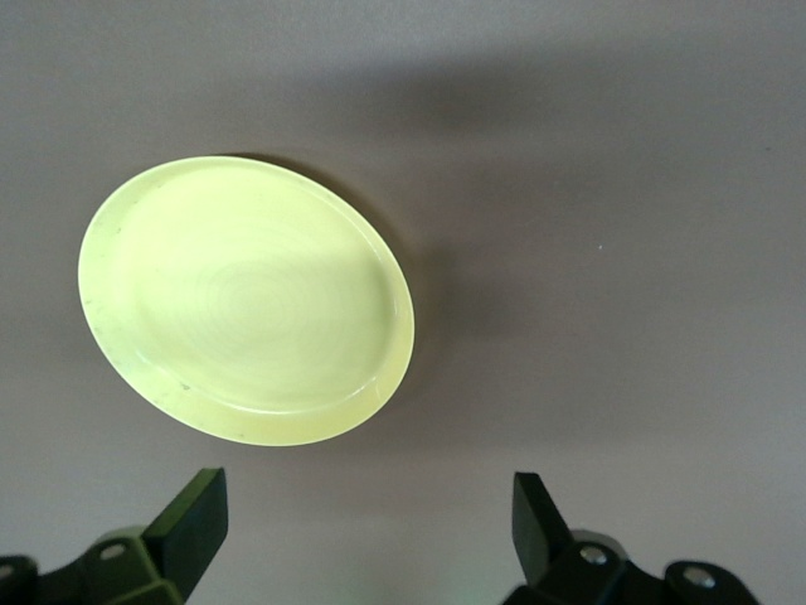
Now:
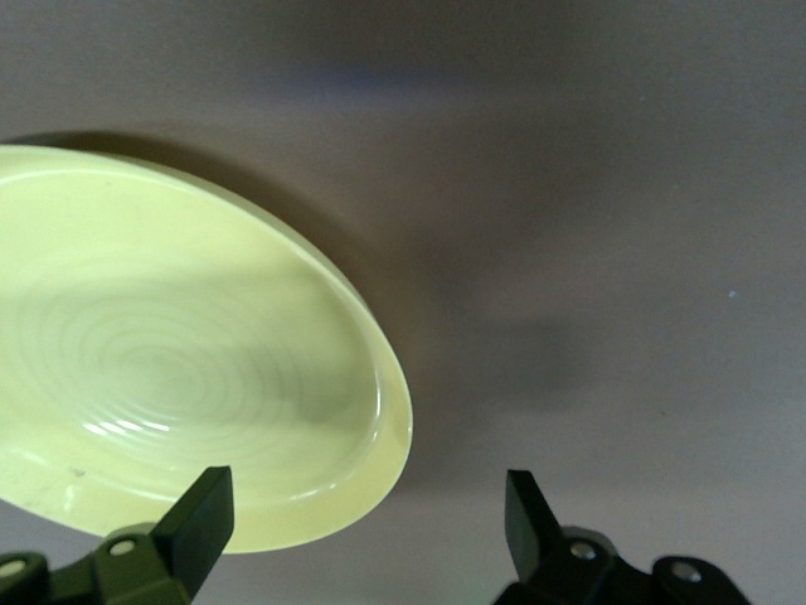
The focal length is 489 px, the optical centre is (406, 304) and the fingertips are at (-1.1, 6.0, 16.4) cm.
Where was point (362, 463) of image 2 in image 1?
[382, 371]
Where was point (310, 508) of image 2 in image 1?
[345, 407]
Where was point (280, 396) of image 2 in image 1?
[331, 329]
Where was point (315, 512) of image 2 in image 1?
[349, 410]
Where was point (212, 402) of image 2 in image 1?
[285, 335]
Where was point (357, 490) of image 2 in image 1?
[377, 389]
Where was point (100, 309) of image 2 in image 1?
[227, 266]
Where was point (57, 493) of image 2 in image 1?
[172, 398]
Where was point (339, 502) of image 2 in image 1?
[365, 400]
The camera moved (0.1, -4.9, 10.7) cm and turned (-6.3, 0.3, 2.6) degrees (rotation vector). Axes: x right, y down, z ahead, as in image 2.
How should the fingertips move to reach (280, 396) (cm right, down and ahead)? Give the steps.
Match in image 1: (331, 329)
Lens distortion: small
With the camera's turn undone = (331, 329) rotated by (6.3, -0.3, -2.6) degrees = (328, 279)
Parallax in y = 279 - 396 = -117 px
Pixels from centre = 279 - 304 = -25 px
Depth = (focal length * move down - pixels from centre * move ahead) / parallax = (489 * (-4.9) - (-25) * 10.7) / (-117) = (-2396.1 - (-267.5)) / (-117) = -2128.6 / (-117) = 18.2 cm
Right of the camera = (x - centre x) * depth / focal length = (280 - 406) * 18.2 / 489 = -4.7 cm
Down from the camera = (y - centre y) * depth / focal length = (396 - 304) * 18.2 / 489 = 3.4 cm
From the fingertips = (right, down, depth) - fingertips = (-4.7, 3.4, 18.2) - (-1.1, 6.0, 16.4) = (-3.6, -2.6, 1.8) cm
Between the fingers? no
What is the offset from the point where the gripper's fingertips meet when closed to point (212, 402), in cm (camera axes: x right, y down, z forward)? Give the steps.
Match in image 1: (285, 335)
Lens distortion: small
With the camera's turn undone = (285, 335) rotated by (6.3, -0.3, -2.6) degrees = (283, 287)
Parallax in y = 287 - 402 = -115 px
Pixels from centre = 287 - 304 = -17 px
Depth = (focal length * move down - pixels from centre * move ahead) / parallax = (489 * (-4.9) - (-17) * 10.7) / (-115) = (-2396.1 - (-181.9)) / (-115) = -2214.2 / (-115) = 19.3 cm
Right of the camera = (x - centre x) * depth / focal length = (212 - 406) * 19.3 / 489 = -7.7 cm
Down from the camera = (y - centre y) * depth / focal length = (402 - 304) * 19.3 / 489 = 3.9 cm
From the fingertips = (right, down, depth) - fingertips = (-7.7, 3.9, 19.3) - (-1.1, 6.0, 16.4) = (-6.6, -2.1, 2.9) cm
Between the fingers? no
